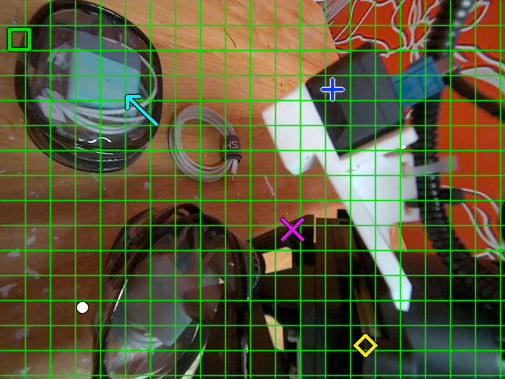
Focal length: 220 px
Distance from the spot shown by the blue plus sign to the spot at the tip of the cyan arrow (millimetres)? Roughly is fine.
136mm
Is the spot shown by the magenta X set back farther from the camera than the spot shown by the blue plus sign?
yes
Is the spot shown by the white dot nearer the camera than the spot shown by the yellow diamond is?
no
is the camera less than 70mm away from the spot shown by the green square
no
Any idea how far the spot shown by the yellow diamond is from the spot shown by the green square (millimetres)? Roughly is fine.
250mm
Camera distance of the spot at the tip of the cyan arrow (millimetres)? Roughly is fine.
146mm
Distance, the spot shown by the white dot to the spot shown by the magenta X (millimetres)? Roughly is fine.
138mm
